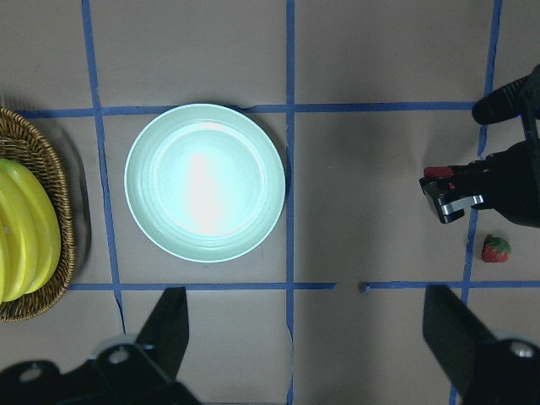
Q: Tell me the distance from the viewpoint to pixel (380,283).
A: Its depth is about 53.2 centimetres.
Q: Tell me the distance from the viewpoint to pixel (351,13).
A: Its depth is about 45.3 centimetres.
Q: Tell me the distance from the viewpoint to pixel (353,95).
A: Its depth is about 47.4 centimetres.
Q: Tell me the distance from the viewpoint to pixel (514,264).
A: Its depth is about 52.6 centimetres.
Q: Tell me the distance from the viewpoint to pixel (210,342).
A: Its depth is about 55.7 centimetres.
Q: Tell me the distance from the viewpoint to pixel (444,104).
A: Its depth is about 47.6 centimetres.
